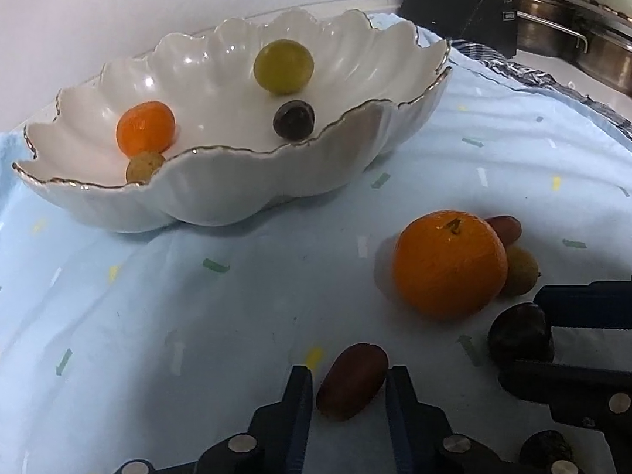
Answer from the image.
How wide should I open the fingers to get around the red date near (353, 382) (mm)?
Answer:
18 millimetres
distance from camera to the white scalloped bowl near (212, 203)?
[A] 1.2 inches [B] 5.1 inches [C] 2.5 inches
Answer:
B
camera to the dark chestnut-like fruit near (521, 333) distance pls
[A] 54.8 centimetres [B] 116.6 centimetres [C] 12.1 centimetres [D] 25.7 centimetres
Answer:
C
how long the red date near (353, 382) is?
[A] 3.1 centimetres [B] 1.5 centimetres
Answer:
A
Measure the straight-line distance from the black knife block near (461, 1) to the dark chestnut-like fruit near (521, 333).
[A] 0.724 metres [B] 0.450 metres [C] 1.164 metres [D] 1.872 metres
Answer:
B
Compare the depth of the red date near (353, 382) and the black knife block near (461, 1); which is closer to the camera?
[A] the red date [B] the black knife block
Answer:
A
